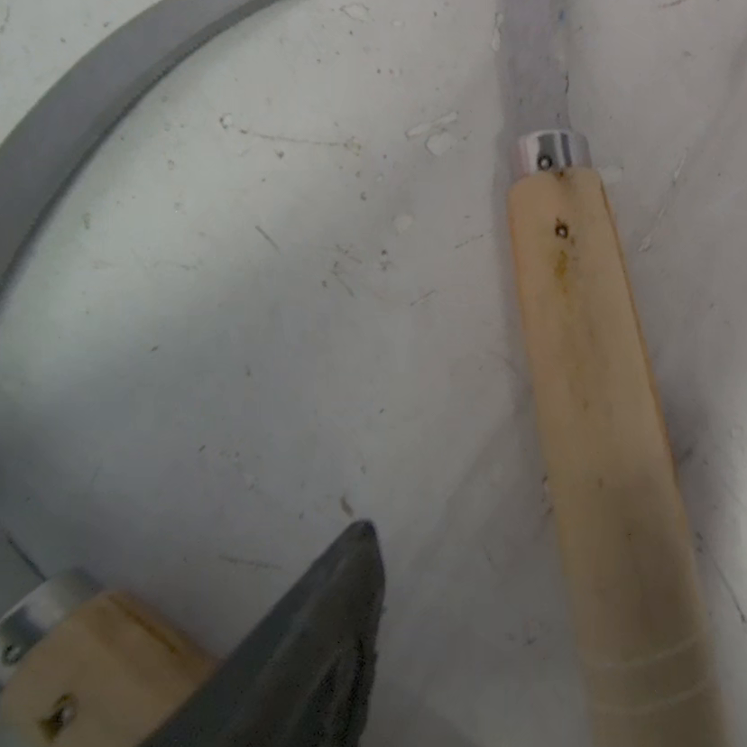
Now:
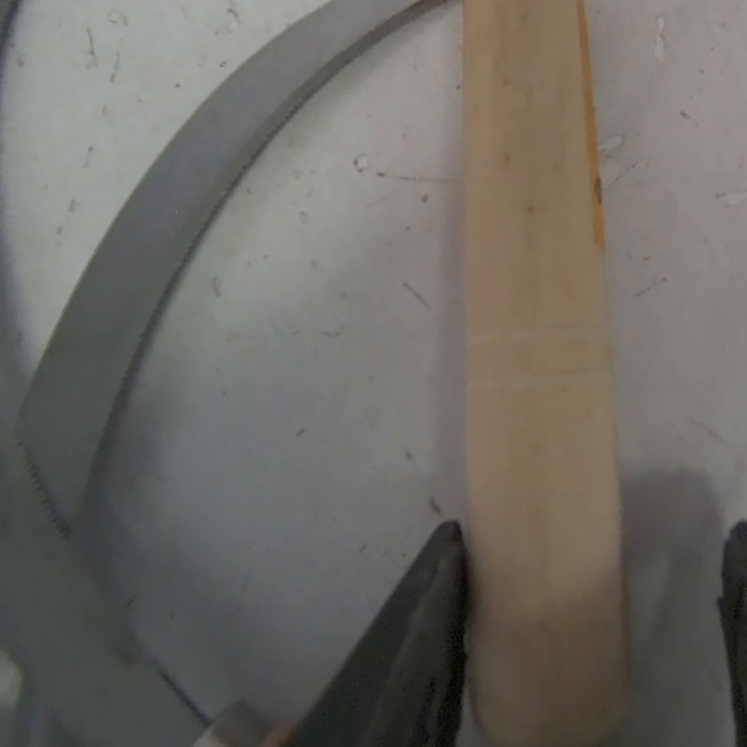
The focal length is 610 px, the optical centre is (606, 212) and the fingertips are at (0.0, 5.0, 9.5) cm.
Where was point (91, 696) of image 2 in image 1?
out of view
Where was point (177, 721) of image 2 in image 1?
[17, 575]
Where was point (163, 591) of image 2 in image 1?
[21, 479]
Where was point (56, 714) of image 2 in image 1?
out of view
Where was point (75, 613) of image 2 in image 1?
out of view
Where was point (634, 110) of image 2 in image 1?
[470, 92]
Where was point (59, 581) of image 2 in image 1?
out of view
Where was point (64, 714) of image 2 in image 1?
out of view
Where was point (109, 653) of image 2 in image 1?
out of view
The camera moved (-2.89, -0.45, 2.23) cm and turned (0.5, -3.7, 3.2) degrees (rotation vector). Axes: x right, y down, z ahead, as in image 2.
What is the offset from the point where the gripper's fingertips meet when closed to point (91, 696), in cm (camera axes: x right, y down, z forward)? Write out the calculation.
Same point in image 1: out of view, so can't triangulate
Estimated depth ≈ 9.2 cm
Right of the camera ≈ -7.8 cm
Down from the camera ≈ 6.9 cm
Offset = (right, down, depth) - fingertips = (-7.8, 6.9, 9.2) - (0.0, 5.0, 9.5) = (-7.8, 1.9, -0.3) cm
If I closed now, would that point be between the fingertips? no
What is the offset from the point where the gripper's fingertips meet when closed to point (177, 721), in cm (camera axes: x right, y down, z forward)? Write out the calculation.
Same point in image 1: (17, 575)
Lens distortion: small
Corrected for the turn = (17, 575) rotated by (-0.5, 3.7, -3.2) degrees = (106, 591)
Disparity in y = 591 - 721 = -130 px
Pixels from centre = 591 - 212 = 379 px
Depth = (focal length · move down - pixels from centre · move ahead) / disparity = (610 · (-0.45) - 379 · 2.23) / (-130) = (-274.5 - 845.17) / (-130) = -1119.67 / (-130) = 8.6 cm
Right of the camera ≈ -6.1 cm
Down from the camera ≈ 6.8 cm
Offset = (right, down, depth) - fingertips = (-6.1, 6.8, 8.6) - (0.0, 5.0, 9.5) = (-6.1, 1.8, -0.9) cm
If I closed now, would that point be between the fingertips? no
